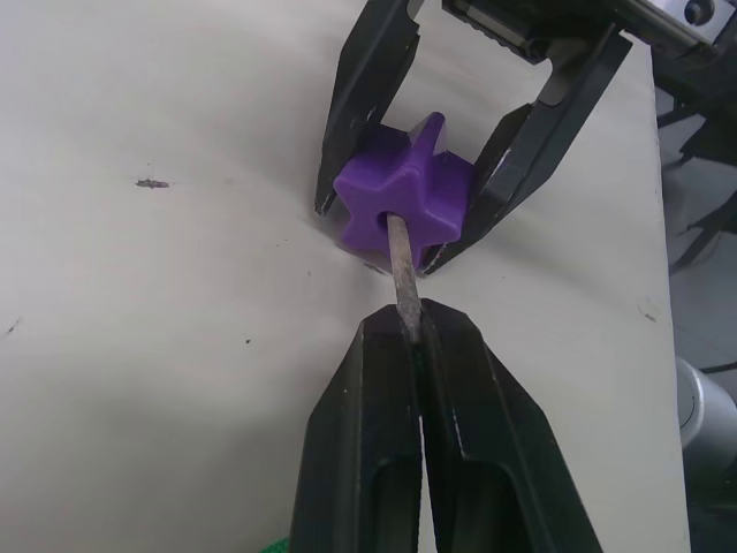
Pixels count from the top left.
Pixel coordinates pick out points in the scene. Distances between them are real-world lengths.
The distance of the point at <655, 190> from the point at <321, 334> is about 178 millimetres.
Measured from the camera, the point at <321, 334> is 116 millimetres away.
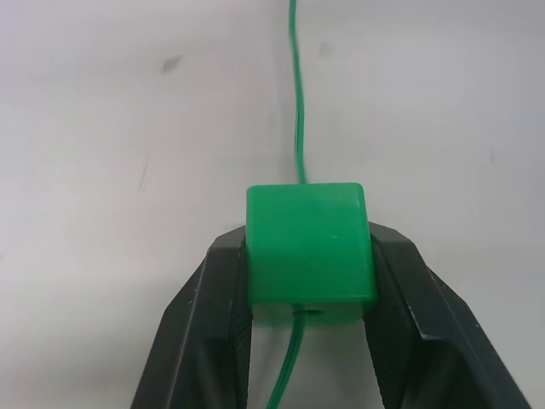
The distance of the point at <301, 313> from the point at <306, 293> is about 12 millimetres.
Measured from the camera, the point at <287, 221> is 79 millimetres away.
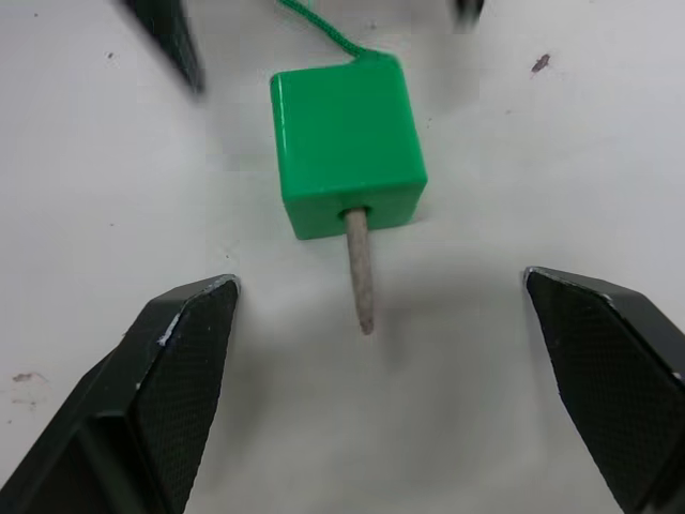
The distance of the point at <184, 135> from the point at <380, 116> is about 56 millimetres.
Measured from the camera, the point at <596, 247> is 103 millimetres away.
